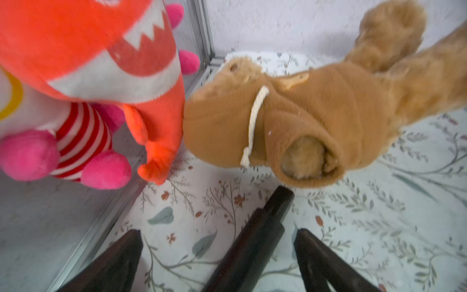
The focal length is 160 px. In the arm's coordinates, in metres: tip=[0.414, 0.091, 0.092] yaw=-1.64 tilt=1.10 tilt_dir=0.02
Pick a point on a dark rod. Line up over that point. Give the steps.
Dark rod: pixel (252, 240)
Spot straight below the gripper: (236, 246)
Gap right in the picture ≈ 0.014 m
Gap up in the picture ≈ 0.004 m
Picture right, in the arm's axes = (cos(yaw), sin(yaw)) = (cos(-1.64), sin(-1.64)) = (-0.069, -0.998)
Picture up, in the arm's axes = (-sin(yaw), cos(yaw)) = (0.998, -0.069)
Move = gap right × picture right + gap up × picture up = 0.014 × (-0.069, -0.998) + 0.004 × (0.998, -0.069) = (0.003, -0.014) m
Goal = tip + move = (0.414, 0.091) + (0.003, -0.014) = (0.417, 0.077) m
Distance to move = √(0.003² + (-0.014)²) = 0.014 m
Lined up to begin with (within 0.02 m)? 0.014 < 0.02, so yes
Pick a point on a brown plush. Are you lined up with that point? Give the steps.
Brown plush: pixel (291, 121)
Spot straight below the gripper: (236, 246)
Gap right in the picture ≈ 0.047 m
Gap up in the picture ≈ 0.059 m
Picture right, in the arm's axes = (cos(yaw), sin(yaw)) = (cos(-1.64), sin(-1.64)) = (-0.069, -0.998)
Picture up, in the arm's axes = (-sin(yaw), cos(yaw)) = (0.998, -0.069)
Move = gap right × picture right + gap up × picture up = 0.047 × (-0.069, -0.998) + 0.059 × (0.998, -0.069) = (0.056, -0.051) m
Goal = tip + move = (0.414, 0.091) + (0.056, -0.051) = (0.470, 0.040) m
Distance to move = √(0.056² + (-0.051)²) = 0.076 m
Lined up (within 0.02 m)? 0.076 ≥ 0.02, so no
